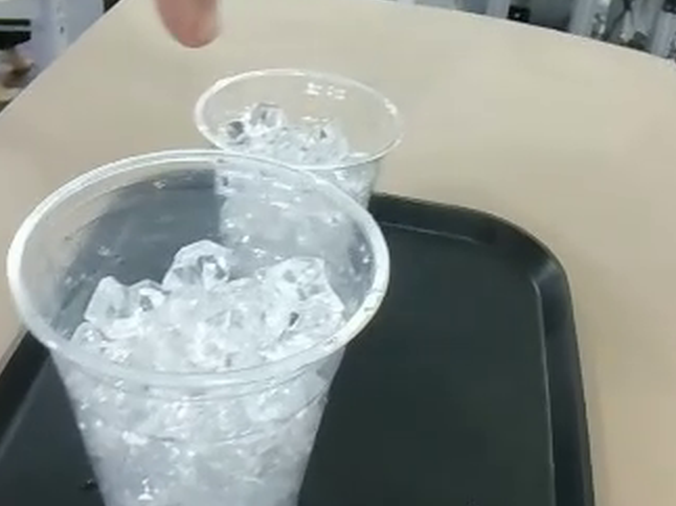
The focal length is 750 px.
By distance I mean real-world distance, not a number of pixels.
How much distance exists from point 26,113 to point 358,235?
0.41m

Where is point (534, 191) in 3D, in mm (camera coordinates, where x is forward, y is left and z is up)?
(510, -136, 44)

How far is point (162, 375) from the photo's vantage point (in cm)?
14.9

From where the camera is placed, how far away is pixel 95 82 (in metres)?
0.57

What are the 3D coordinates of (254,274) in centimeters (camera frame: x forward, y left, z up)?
(21.6, 2.4, -0.6)

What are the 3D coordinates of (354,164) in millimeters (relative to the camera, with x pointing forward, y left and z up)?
(307, -7, 36)

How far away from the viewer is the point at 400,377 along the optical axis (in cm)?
35.8

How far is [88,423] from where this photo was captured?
177 millimetres

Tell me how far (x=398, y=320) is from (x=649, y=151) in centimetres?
32.9

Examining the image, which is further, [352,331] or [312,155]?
[312,155]

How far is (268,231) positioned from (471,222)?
0.844 feet

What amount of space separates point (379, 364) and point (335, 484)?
75 mm

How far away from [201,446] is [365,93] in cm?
22.0

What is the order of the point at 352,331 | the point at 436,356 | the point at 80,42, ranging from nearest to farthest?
the point at 352,331, the point at 436,356, the point at 80,42

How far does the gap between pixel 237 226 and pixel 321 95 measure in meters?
0.16

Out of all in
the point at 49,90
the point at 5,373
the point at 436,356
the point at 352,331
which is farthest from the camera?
the point at 49,90

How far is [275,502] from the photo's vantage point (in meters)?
0.21

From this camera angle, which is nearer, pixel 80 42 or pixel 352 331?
pixel 352 331

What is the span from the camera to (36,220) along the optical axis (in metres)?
0.18

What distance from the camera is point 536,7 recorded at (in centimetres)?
286.2

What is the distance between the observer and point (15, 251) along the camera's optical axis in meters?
0.17

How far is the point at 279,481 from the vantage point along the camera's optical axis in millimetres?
201

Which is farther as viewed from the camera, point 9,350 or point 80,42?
point 80,42
